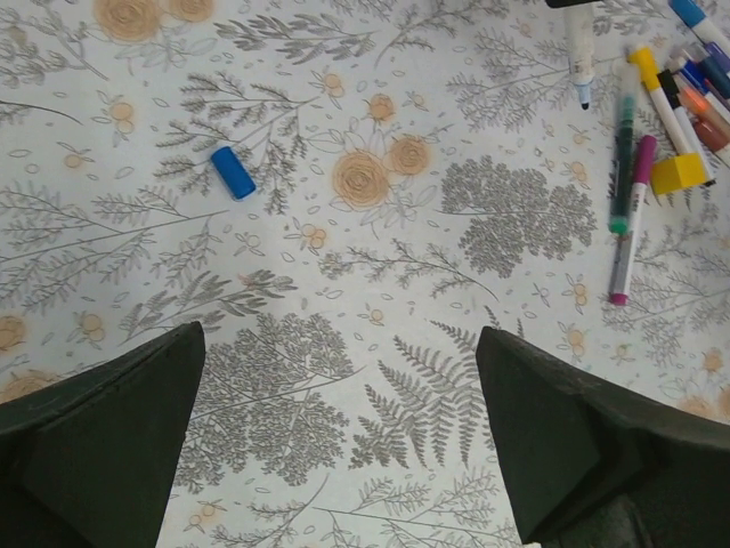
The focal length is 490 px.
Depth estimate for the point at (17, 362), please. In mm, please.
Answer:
266
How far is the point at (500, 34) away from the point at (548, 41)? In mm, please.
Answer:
43
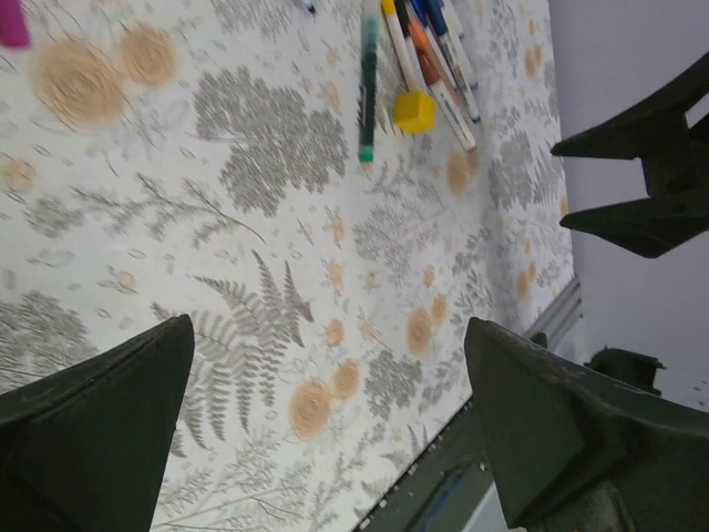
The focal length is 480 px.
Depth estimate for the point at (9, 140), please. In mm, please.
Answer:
193
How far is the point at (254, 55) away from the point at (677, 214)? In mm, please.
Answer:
298
